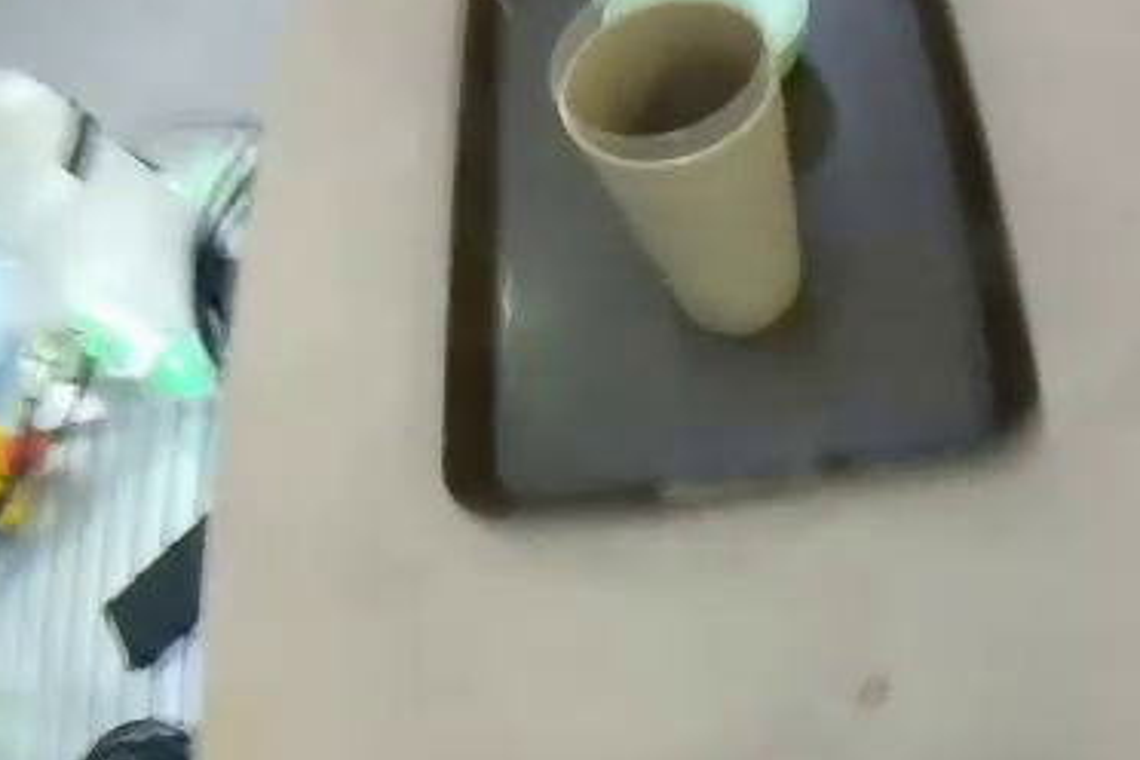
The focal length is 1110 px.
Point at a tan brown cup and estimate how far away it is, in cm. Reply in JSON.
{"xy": [666, 93], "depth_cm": 46.3}
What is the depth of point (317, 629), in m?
0.546
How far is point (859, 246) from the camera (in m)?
0.544
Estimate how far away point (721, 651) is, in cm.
50.3
